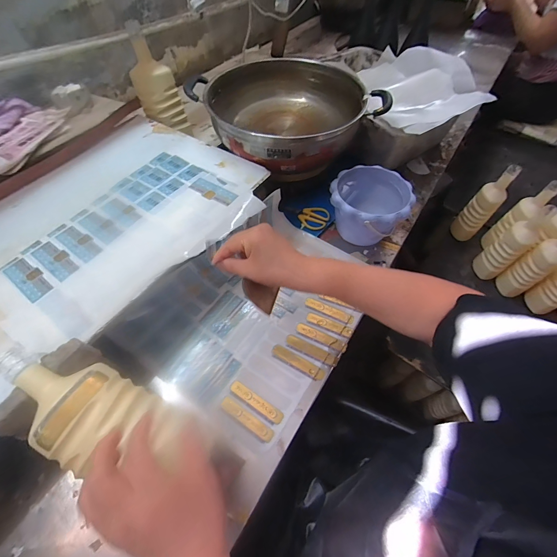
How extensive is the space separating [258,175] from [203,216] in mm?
136

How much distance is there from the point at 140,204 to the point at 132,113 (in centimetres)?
34.1

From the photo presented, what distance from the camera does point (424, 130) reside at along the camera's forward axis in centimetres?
61.0

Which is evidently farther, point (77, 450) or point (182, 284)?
point (182, 284)

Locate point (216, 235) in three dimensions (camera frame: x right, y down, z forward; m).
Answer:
(-0.103, -0.072, 0.489)

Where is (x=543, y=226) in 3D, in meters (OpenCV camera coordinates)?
(0.726, -0.143, 0.806)

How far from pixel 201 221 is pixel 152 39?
0.80 m

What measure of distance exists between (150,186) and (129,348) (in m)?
0.30

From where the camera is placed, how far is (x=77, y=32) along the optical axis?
74.1 cm

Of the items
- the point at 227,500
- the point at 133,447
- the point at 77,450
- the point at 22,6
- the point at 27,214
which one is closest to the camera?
the point at 133,447

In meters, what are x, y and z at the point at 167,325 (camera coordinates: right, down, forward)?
(-0.195, 0.082, 0.514)

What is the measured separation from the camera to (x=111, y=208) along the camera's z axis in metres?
0.52

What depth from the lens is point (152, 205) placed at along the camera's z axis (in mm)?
523

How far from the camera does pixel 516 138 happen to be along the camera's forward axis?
154.6cm

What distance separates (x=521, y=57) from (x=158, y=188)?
198.8 centimetres

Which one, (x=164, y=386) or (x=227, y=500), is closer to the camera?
(x=227, y=500)

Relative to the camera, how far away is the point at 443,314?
352 mm

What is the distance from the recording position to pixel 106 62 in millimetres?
820

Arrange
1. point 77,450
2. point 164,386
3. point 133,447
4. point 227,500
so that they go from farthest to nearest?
point 164,386 → point 227,500 → point 77,450 → point 133,447

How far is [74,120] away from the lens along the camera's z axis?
663mm

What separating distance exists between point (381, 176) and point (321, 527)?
584 millimetres

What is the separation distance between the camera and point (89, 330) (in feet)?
1.30

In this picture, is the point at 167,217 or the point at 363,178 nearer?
the point at 167,217
